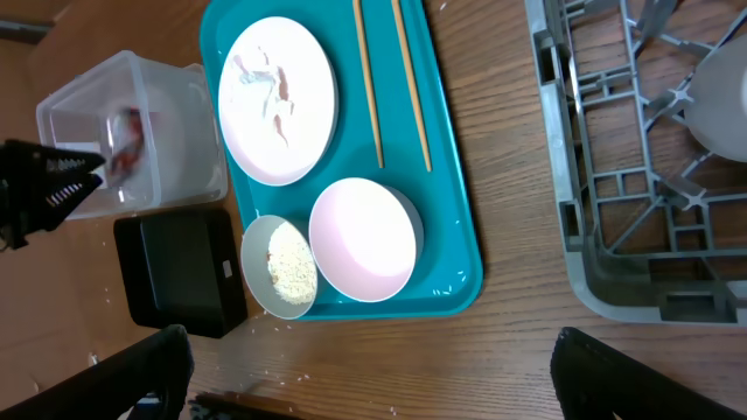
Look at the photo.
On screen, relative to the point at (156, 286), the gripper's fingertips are lower.
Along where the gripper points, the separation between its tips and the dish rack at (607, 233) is 0.178 metres.
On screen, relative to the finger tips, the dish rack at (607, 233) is higher.
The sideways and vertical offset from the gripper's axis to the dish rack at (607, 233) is 0.177 metres right and 0.063 metres down.
